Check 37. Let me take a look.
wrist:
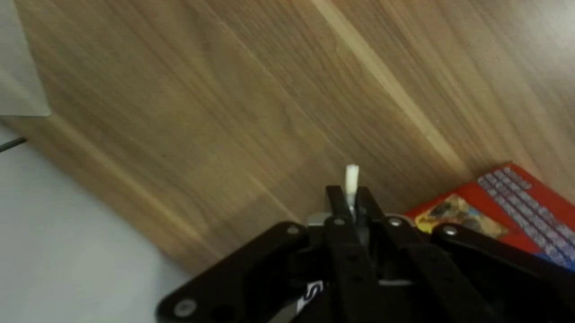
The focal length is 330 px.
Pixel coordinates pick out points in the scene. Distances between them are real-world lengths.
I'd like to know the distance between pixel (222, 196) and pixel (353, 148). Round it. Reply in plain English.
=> Just about 15 cm.
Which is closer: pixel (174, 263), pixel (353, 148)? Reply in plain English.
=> Closer: pixel (353, 148)
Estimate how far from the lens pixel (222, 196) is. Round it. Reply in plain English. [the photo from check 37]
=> It's 36 cm away.
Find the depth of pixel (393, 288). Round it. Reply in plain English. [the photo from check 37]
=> About 9 cm.
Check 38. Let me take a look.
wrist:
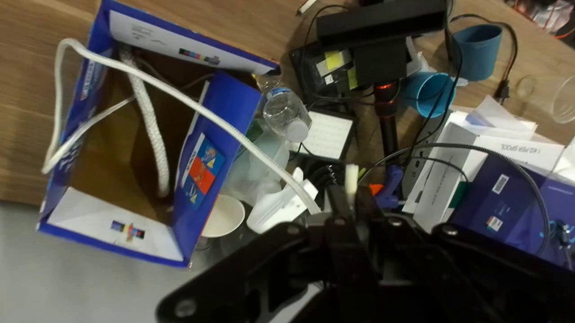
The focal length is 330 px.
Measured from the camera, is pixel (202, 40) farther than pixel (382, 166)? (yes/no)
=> no
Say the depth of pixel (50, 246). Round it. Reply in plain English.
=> Depth: 52 cm.
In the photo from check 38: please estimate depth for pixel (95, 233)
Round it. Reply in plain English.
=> It's 36 cm away.
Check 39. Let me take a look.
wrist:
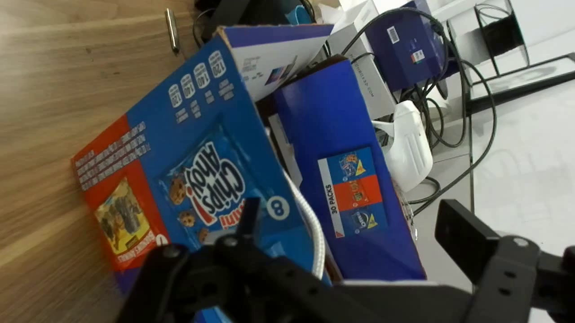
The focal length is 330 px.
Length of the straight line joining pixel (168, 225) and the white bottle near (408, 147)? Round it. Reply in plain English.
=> Estimated: 25 cm.
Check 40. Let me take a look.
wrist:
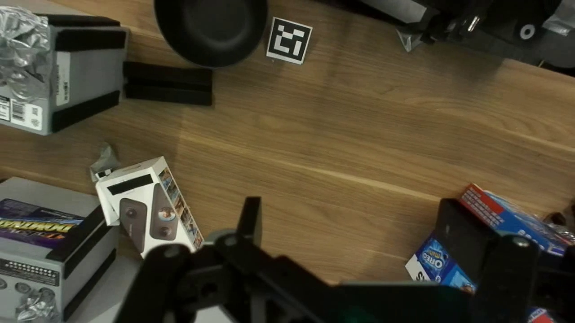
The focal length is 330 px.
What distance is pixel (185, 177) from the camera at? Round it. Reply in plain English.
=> 68 cm or so.
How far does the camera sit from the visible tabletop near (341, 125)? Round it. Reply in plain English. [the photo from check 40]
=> 63 cm from the camera.
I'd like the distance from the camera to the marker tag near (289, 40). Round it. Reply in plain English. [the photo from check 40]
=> The depth is 56 cm.
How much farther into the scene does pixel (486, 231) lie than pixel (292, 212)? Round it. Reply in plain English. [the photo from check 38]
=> About 18 cm further away.
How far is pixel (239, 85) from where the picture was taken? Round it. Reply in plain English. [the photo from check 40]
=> Looks like 61 cm.
